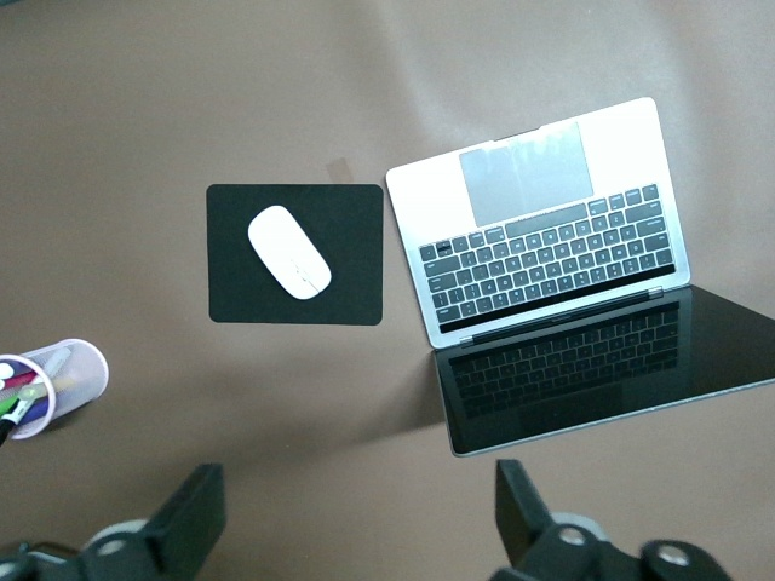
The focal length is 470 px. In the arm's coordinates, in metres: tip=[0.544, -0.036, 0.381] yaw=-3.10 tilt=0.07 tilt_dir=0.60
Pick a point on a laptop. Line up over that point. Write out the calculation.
Laptop: pixel (547, 224)
Where the gripper would land: (402, 307)
Gap right in the image ≈ 0.163 m
Gap up in the image ≈ 0.092 m
Image right, in the arm's axes = (cos(yaw), sin(yaw)) = (cos(-3.10), sin(-3.10)) = (-0.999, -0.042)
Image up, in the arm's axes = (-sin(yaw), cos(yaw)) = (0.042, -0.999)
Move = gap right × image right + gap up × image up = 0.163 × (-0.999, -0.042) + 0.092 × (0.042, -0.999) = (-0.159, -0.099) m
Goal = tip + move = (0.544, -0.036) + (-0.159, -0.099) = (0.385, -0.135) m
Length of the move = √((-0.159)² + (-0.099)²) = 0.187 m
Lined up before moving (within 0.02 m)? 0.187 ≥ 0.02, so no
